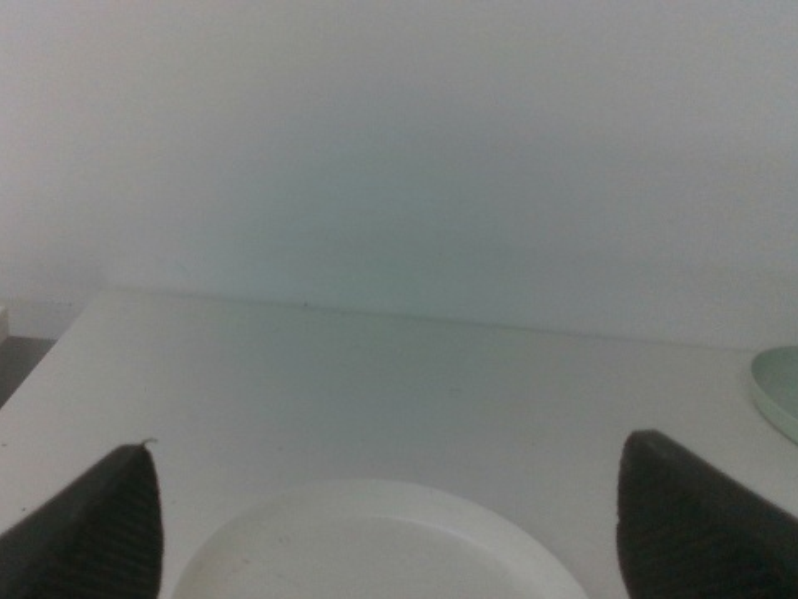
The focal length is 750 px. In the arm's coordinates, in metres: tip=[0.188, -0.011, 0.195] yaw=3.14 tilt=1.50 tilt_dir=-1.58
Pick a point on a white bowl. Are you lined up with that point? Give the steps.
White bowl: pixel (383, 541)
Where the gripper would land if lowered straight down: below the picture
Gap right in the picture ~ 0.034 m
Gap up in the picture ~ 0.210 m
Picture right, in the arm's axes = (cos(yaw), sin(yaw)) = (cos(3.14), sin(3.14)) = (-1.000, 0.002)
Picture up, in the arm's axes = (-sin(yaw), cos(yaw)) = (-0.002, -1.000)
Move = gap right * picture right + gap up * picture up = 0.034 * (-1.000, 0.002) + 0.210 * (-0.002, -1.000) = (-0.034, -0.210) m
Goal = tip + move = (0.188, -0.011) + (-0.034, -0.210) = (0.154, -0.221) m
Distance to move = sqrt((-0.034)**2 + (-0.210)**2) = 0.213 m
Lined up (within 0.02 m)? 0.213 >= 0.02, so no
